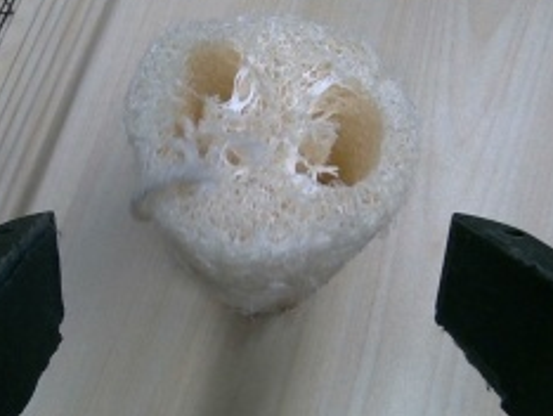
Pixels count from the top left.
Input: What depth would a depth sensor at the camera report for the loofah?
Output: 101 mm
Input: Tell me how wide the loofah is.
Output: 60 mm
